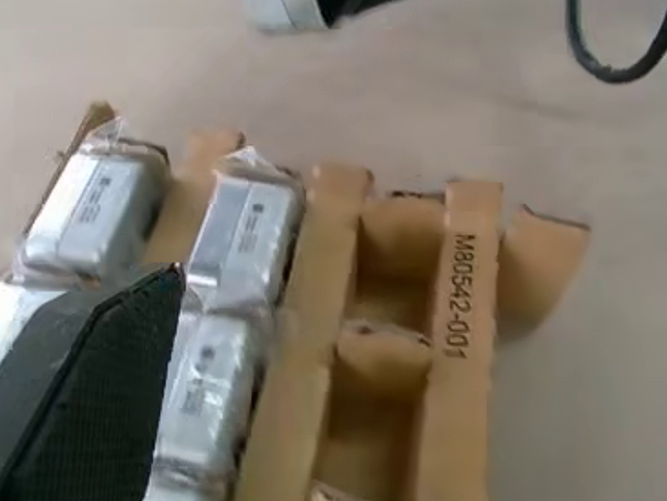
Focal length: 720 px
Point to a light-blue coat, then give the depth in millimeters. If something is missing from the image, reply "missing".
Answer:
missing
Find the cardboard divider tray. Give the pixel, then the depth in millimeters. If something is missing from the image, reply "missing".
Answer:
<407, 345>, 191 mm
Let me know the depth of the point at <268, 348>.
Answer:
The range from the camera to the point at <268, 348> is 189 mm.
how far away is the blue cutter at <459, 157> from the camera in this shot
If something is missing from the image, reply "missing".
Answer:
missing
